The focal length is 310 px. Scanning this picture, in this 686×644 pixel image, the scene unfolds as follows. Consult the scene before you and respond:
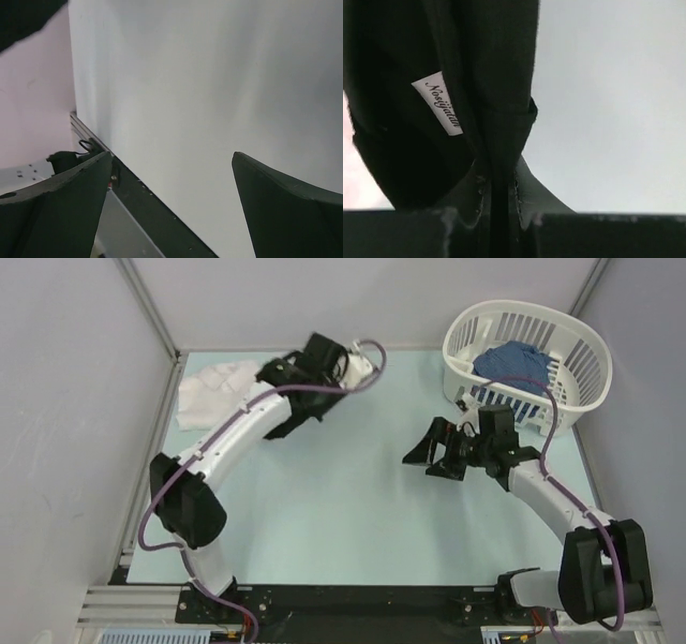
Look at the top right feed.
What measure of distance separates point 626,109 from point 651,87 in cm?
3.3

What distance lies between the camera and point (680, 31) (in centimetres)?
28.1

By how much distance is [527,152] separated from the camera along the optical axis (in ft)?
1.220

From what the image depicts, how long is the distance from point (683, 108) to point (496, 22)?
274 mm

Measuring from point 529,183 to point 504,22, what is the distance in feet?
0.163

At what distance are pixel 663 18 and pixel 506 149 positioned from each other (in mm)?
251

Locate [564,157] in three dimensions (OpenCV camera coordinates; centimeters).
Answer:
(5.8, 3.2, 35.8)

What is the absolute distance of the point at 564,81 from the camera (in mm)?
328

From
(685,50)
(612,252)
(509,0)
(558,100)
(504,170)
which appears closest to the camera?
(612,252)

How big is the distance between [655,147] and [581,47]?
128 mm

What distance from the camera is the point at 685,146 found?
314 mm

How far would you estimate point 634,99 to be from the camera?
1.028ft

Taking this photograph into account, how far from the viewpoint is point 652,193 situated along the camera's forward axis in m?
0.340

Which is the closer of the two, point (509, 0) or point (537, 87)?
point (509, 0)

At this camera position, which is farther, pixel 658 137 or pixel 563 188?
pixel 563 188

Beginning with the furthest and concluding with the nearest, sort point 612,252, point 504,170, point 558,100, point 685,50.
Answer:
point 558,100 → point 685,50 → point 504,170 → point 612,252

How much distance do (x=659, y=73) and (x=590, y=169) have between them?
0.408 feet

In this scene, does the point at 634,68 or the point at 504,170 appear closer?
the point at 504,170

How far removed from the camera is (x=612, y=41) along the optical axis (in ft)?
0.987

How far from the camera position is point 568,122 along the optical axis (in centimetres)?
34.2

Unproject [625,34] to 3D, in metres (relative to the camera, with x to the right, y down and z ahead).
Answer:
(0.107, -0.091, 0.296)

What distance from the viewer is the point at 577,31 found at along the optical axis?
0.308m

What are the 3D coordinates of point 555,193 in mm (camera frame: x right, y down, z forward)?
(50, 78, 378)
